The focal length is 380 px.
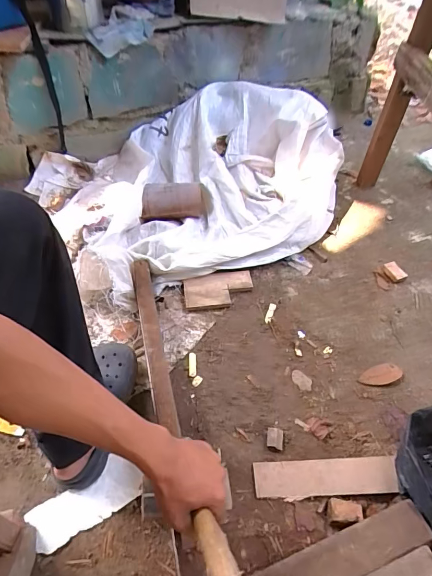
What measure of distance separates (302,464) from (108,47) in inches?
49.76

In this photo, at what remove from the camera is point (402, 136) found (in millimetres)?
1541

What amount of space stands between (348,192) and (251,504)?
1007 mm

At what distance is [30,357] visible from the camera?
1.130ft

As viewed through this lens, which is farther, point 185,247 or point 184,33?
point 184,33

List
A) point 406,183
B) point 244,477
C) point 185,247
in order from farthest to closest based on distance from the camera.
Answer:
point 406,183, point 185,247, point 244,477

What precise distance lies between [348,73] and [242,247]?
110.1 cm

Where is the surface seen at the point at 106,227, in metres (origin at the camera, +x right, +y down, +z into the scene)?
(-0.310, -0.172, 1.071)

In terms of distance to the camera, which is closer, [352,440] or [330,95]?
[352,440]

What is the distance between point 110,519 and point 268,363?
1.402 feet

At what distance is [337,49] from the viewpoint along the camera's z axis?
4.993 feet

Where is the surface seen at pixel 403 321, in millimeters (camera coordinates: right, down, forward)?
(456, 82, 922)

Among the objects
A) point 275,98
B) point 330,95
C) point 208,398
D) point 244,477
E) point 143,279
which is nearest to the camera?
point 244,477

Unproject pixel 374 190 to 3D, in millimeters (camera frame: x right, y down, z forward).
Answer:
(540, -332, 1292)

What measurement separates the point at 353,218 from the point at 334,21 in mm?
876

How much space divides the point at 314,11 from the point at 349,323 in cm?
131.0

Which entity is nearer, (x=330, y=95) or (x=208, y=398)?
(x=208, y=398)

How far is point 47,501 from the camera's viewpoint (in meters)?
0.67

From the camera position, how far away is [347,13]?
1489 mm

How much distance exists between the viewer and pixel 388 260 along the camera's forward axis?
1056mm

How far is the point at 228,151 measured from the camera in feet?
4.04

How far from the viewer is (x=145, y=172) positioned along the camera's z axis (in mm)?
1166

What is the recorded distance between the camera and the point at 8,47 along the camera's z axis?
1.02 meters
